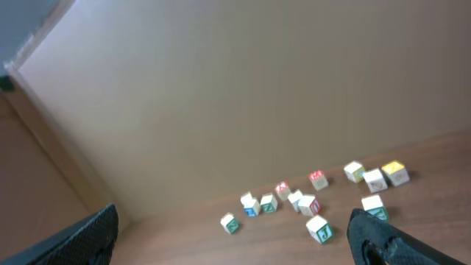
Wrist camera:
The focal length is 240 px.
Distance from the jaw tips to the pale cube near <319, 228> along the approach axis?
A) 42.0 cm
B) 23.8 cm
C) 74.2 cm
D) 13.5 cm
B)
What two moves in the plane normal to the approach direction would put the TCP in line with the pale cube near <319, 228>?
A) left 15.0 cm / up 25.6 cm
B) left 15.0 cm / down 25.6 cm
C) right 15.0 cm / up 25.6 cm
D) right 15.0 cm / down 25.6 cm
D)
